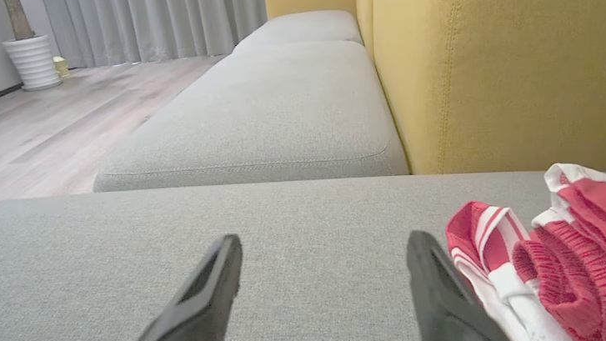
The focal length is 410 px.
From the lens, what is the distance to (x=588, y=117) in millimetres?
551

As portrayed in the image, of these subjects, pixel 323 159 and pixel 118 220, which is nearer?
pixel 118 220

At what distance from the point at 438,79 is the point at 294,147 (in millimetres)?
251

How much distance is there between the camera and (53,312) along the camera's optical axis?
330 millimetres

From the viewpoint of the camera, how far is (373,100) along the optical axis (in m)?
0.910

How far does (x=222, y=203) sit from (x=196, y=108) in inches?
18.39

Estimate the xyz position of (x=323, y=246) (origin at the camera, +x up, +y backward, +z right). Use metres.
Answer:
(-0.069, -0.367, 0.018)

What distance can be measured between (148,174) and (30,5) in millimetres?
3828

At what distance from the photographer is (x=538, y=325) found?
23.1cm

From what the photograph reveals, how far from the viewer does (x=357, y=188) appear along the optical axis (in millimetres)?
484

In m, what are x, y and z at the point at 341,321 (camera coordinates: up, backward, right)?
(-0.108, -0.285, 0.028)

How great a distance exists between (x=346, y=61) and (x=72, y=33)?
3644 mm

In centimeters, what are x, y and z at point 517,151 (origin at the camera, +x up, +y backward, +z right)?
(2.8, -58.0, 30.7)

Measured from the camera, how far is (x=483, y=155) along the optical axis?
591 millimetres

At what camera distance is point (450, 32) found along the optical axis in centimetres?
55.0

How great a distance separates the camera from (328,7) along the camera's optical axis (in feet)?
9.195

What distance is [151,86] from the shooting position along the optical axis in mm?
2959

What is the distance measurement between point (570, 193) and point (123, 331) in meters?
0.317

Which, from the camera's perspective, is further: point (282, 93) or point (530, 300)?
point (282, 93)

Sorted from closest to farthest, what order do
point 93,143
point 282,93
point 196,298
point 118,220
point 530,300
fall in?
1. point 196,298
2. point 530,300
3. point 118,220
4. point 282,93
5. point 93,143

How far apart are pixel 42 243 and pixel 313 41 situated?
1.402 metres

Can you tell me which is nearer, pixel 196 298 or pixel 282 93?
pixel 196 298

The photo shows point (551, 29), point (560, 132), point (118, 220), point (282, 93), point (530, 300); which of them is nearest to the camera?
point (530, 300)
